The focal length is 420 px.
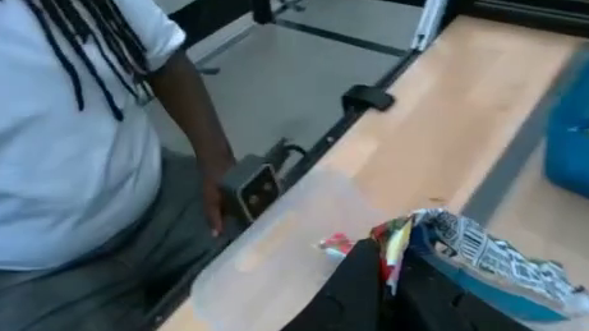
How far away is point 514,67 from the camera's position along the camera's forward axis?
48.1 cm

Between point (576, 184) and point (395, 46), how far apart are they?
184.4cm

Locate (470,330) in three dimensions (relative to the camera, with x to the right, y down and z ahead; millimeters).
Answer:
(26, 24, 58)

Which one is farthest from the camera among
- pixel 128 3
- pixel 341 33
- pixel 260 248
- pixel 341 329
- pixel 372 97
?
pixel 341 33

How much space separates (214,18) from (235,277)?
2.278 metres

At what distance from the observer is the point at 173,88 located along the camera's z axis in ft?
2.221

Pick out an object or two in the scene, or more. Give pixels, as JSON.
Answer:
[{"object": "red-green bar", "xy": [489, 260]}]

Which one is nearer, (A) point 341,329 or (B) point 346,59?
(A) point 341,329

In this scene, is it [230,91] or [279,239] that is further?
[230,91]

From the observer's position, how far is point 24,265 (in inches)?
22.64

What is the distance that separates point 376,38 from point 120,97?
70.66 inches

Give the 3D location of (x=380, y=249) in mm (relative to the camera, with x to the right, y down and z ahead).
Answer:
(20, 20, 95)

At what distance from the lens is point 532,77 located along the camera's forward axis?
461 millimetres

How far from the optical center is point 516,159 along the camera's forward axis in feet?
1.242

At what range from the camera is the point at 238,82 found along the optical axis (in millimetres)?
2117

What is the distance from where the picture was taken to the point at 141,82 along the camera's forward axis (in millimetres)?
610

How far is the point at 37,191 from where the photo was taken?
535mm

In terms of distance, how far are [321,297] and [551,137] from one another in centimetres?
33.2
